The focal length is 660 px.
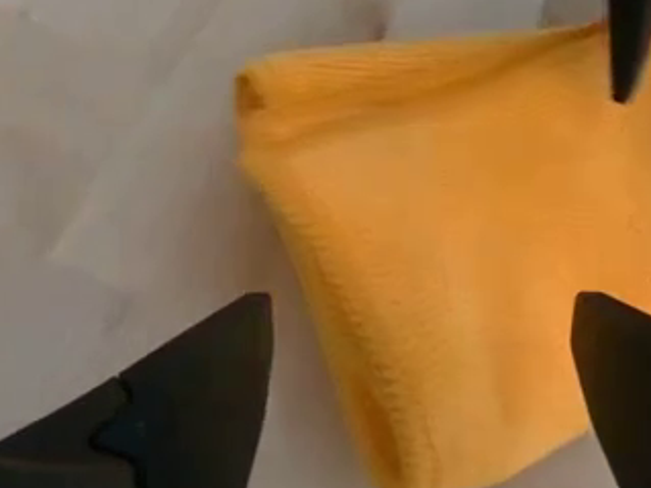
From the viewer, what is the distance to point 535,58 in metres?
0.175

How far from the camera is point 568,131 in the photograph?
6.72 inches

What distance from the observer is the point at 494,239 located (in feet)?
0.491

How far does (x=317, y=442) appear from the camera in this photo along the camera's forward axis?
14.6 centimetres

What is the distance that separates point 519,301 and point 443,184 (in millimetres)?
31

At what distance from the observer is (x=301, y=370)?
151 mm

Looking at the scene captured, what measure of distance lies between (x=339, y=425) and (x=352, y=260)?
4.0 centimetres

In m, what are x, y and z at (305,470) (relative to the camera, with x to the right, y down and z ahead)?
(-0.004, 0.048, 0.144)

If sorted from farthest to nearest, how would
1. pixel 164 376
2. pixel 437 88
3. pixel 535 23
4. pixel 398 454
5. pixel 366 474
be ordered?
pixel 535 23 → pixel 437 88 → pixel 366 474 → pixel 398 454 → pixel 164 376

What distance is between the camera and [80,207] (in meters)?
0.153

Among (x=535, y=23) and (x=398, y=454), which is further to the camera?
(x=535, y=23)

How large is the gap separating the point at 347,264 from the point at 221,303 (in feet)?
0.116

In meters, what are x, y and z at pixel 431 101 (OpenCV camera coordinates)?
(0.027, -0.036, 0.164)

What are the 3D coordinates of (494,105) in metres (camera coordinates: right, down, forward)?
(0.044, -0.036, 0.166)

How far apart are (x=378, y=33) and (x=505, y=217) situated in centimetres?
7.5

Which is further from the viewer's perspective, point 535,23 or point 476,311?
point 535,23

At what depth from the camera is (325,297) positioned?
13.3cm

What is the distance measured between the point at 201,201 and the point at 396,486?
0.078 m

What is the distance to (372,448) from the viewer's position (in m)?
0.131

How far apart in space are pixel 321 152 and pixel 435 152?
29mm

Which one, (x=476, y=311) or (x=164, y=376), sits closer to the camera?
(x=164, y=376)

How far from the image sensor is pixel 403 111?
0.159m

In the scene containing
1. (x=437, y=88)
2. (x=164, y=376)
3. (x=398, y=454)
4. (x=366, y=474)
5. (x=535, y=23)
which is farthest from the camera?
(x=535, y=23)
